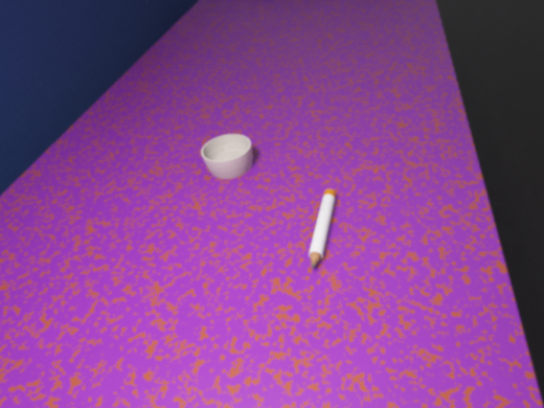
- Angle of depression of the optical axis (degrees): 38
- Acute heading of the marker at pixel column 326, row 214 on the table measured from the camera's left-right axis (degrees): 76
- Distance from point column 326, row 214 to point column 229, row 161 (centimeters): 19
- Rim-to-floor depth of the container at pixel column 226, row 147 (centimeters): 3
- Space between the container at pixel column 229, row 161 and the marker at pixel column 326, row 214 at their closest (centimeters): 15
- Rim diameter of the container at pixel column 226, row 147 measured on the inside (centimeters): 8
